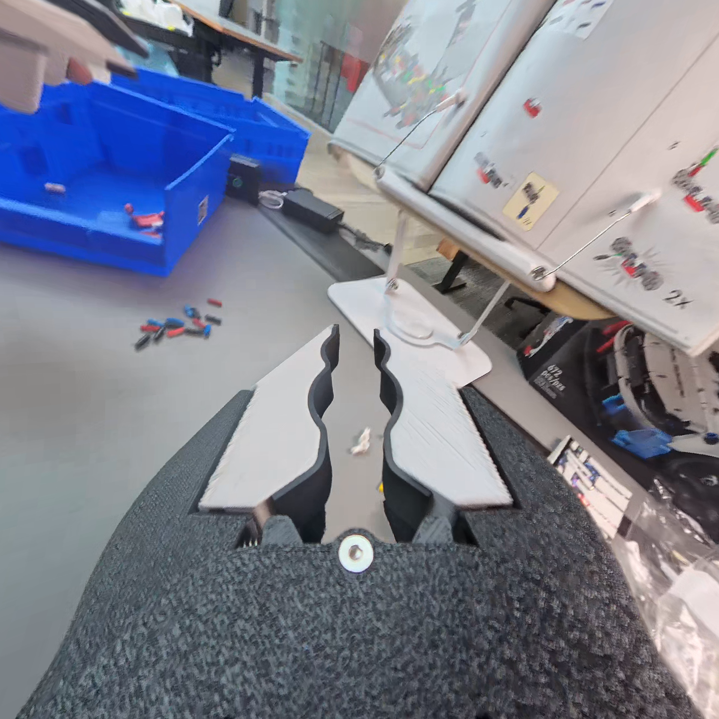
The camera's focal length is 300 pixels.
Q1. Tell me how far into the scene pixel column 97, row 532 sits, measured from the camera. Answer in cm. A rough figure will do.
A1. about 18cm

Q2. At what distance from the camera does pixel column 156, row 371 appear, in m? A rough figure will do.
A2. about 0.26m

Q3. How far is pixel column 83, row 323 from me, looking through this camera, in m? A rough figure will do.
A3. about 0.27m

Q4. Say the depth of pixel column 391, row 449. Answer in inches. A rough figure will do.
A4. about 3in

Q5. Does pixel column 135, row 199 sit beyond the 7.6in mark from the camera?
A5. yep

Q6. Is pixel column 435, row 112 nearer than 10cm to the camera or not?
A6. nope

